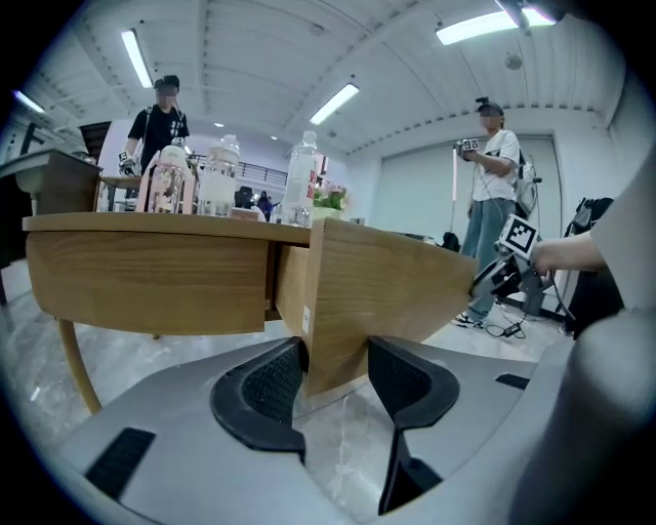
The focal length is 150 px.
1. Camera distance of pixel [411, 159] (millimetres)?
2709 mm
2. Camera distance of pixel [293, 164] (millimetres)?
283 mm
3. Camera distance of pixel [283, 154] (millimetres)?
7218 mm
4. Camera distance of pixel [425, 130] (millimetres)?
2148 mm
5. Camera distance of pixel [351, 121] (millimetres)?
2522 mm
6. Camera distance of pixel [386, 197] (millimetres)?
3237 mm
